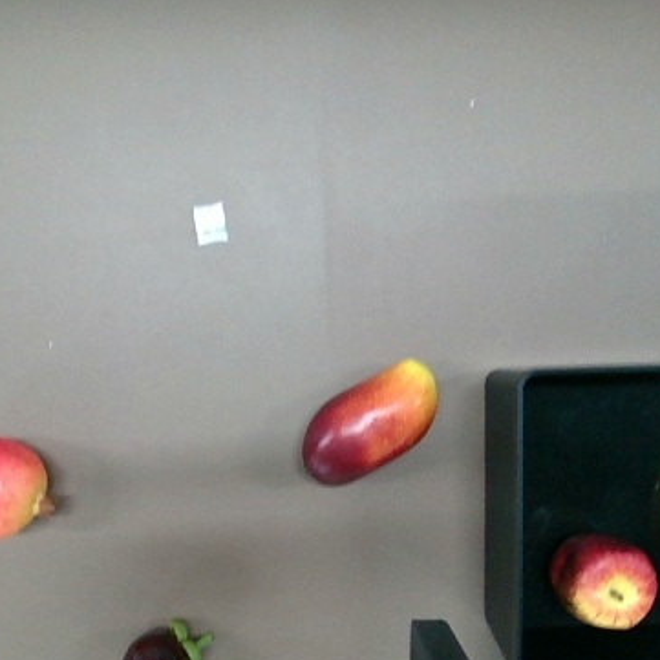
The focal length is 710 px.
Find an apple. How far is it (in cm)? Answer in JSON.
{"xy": [604, 578], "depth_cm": 53.3}
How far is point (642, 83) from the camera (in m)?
0.553
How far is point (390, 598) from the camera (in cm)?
59.8
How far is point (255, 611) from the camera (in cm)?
59.9
